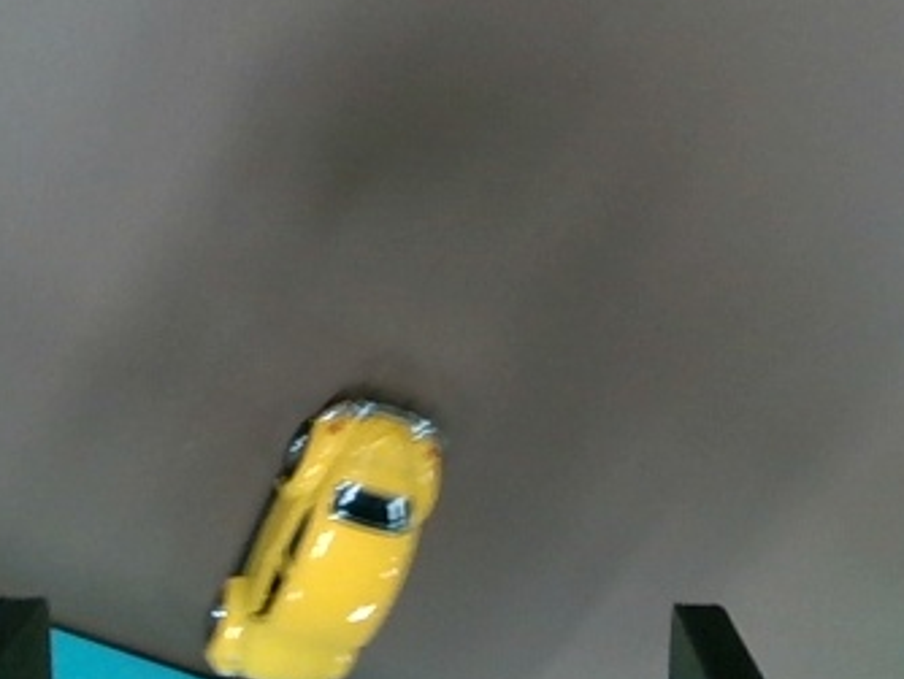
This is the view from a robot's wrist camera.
the yellow car @ x=323, y=569 approach depth from the gripper tips: 14.6 cm
the yellow car @ x=323, y=569 sideways correction: left: 2.2 cm
